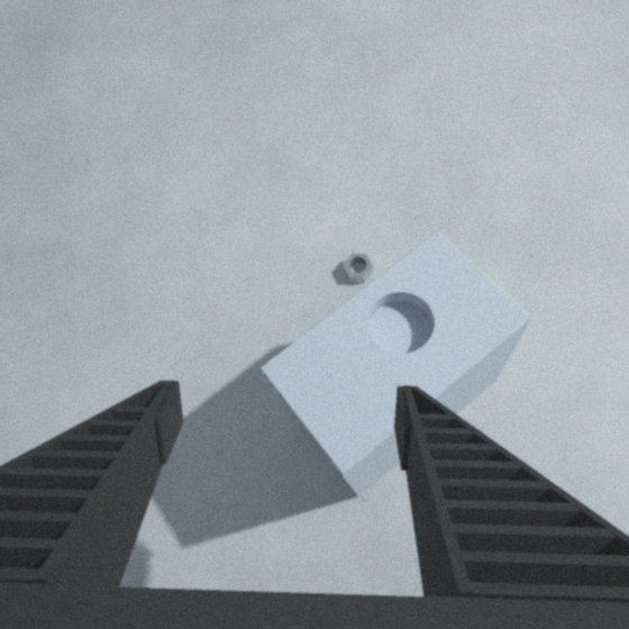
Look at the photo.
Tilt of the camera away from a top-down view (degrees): 24
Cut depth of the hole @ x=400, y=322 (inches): 0.3
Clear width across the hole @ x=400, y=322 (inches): 0.9
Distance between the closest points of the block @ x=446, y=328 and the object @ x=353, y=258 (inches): 1.3
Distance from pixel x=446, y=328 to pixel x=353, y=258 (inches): 4.0
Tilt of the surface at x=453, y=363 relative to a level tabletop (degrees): 0
